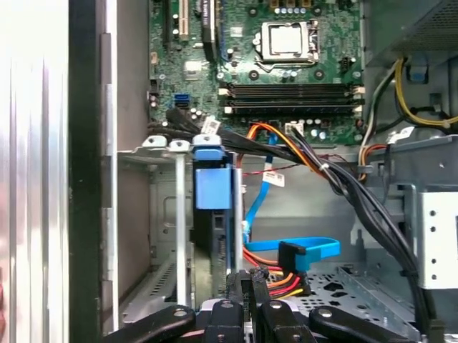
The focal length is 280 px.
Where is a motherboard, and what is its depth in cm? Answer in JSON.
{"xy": [240, 63], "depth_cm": 32.3}
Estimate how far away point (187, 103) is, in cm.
31.6
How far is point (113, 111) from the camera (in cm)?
17.3
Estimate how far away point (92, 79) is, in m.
0.166
